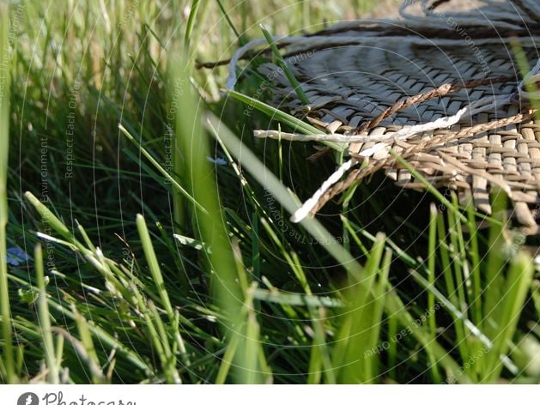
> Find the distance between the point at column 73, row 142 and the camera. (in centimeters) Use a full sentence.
Looking through the camera, the point at column 73, row 142 is about 42 centimeters away.
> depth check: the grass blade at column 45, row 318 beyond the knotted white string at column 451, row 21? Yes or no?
No
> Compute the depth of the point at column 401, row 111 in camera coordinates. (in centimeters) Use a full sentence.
Looking through the camera, the point at column 401, row 111 is about 33 centimeters away.
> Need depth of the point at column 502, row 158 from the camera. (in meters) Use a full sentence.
The distance from the camera to the point at column 502, row 158 is 0.30 meters.
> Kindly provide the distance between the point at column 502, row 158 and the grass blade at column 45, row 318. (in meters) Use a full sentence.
The estimated distance from the grass blade at column 45, row 318 to the point at column 502, row 158 is 0.12 meters.
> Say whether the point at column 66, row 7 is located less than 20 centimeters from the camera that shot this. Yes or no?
No
